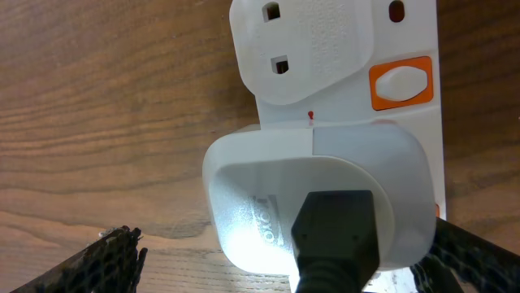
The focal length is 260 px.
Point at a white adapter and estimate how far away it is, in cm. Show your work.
Location: (338, 56)
Edges: (220, 138), (441, 138)
Apparent size = 441 − 220 = 221 px
True size ≈ 7.8 cm
Distance = focal length × true size ÷ apparent size = 260 × 7.8 ÷ 221 = 9.2 cm
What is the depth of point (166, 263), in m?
0.18
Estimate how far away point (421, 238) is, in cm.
6.8
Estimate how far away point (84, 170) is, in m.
0.18
